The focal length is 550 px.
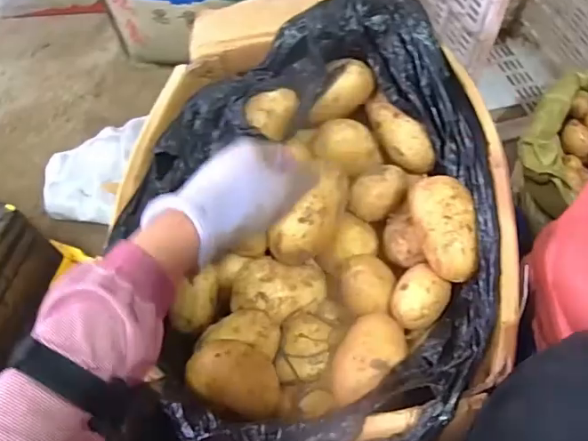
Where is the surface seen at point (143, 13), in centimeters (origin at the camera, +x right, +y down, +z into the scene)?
(-27.3, -39.6, 94.0)

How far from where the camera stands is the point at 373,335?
21.73 inches

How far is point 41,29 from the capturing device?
1261mm

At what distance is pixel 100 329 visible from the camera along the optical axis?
302mm

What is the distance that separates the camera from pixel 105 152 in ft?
3.403

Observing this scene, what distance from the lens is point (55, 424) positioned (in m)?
0.267

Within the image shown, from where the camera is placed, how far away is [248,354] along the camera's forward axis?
0.521 metres

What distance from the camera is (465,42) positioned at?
0.806 meters

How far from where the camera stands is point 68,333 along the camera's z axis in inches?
11.78

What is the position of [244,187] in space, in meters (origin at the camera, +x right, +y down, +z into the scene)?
(-0.033, -0.022, 0.362)

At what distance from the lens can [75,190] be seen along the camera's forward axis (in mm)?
975
